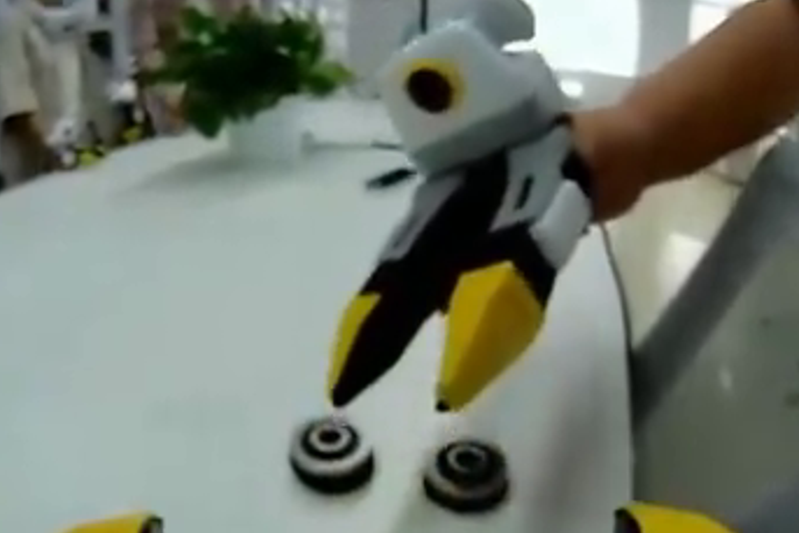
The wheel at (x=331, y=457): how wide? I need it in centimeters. 4 centimeters
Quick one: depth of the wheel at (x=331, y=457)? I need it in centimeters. 23 centimeters
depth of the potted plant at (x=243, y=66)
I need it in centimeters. 75 centimeters
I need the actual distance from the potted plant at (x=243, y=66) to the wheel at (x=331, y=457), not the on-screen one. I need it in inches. 28 inches
